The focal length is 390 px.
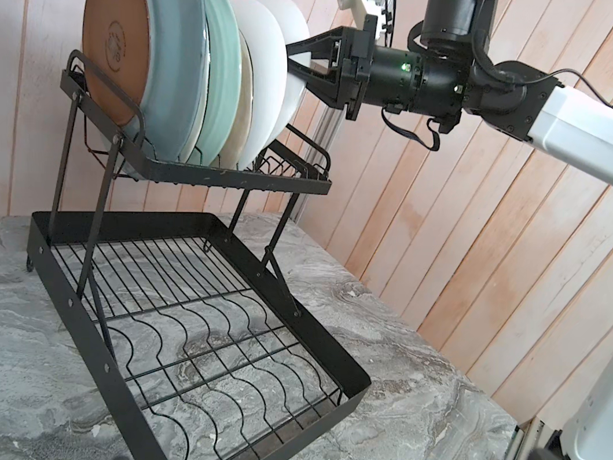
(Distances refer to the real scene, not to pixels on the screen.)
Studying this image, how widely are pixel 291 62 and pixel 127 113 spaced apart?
0.173 metres

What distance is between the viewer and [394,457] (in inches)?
19.98

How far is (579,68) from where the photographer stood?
695 millimetres

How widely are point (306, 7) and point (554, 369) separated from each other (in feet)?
2.738

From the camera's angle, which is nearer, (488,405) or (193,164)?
(193,164)

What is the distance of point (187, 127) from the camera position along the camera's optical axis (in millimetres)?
338

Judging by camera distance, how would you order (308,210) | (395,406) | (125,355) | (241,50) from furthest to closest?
(308,210), (395,406), (125,355), (241,50)

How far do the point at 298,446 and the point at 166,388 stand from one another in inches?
6.58

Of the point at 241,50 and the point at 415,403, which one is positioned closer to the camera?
the point at 241,50

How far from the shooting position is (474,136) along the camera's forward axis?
2.650ft

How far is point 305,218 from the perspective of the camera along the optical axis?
1082 millimetres

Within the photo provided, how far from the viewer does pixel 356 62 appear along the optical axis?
39.1cm

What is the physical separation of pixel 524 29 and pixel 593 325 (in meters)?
0.542

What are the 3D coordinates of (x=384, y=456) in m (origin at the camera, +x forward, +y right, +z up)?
(0.503, 0.106, -0.285)

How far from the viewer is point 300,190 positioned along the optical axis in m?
0.490

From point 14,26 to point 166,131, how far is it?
35.2 cm

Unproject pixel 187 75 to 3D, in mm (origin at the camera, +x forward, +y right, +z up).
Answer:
(325, -94, 115)

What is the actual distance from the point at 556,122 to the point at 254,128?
0.294m

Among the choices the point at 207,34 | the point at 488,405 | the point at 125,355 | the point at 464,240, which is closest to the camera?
the point at 207,34

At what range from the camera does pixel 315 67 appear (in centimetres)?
45.7

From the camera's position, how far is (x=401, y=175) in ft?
2.990

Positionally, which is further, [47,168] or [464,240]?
[464,240]

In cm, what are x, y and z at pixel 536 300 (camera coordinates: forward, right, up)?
(74.1, 46.0, -13.3)
